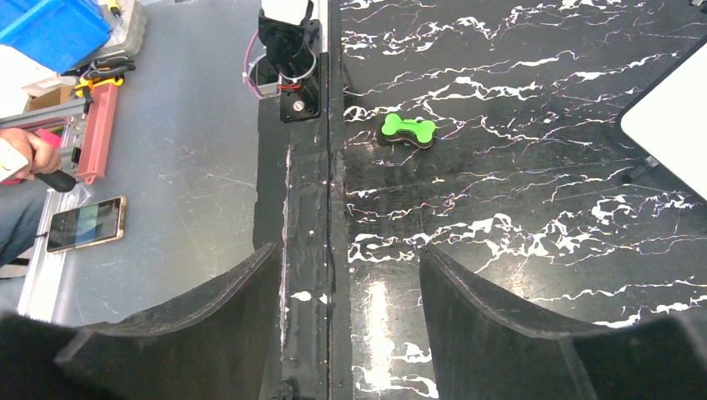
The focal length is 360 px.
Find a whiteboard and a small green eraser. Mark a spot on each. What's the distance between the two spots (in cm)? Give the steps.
Whiteboard: at (664, 122), depth ≈ 39.1 cm
Small green eraser: at (401, 129), depth ≈ 50.9 cm
Difference in the image plane ≈ 27.3 cm
Depth difference = 50.9 − 39.1 = 11.8 cm
Distance = √(difference in the image plane² + depth difference²) = √(27.3² + 11.8²) = 29.7 cm
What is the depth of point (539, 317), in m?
0.08
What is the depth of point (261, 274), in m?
0.12
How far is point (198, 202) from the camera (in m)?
0.60
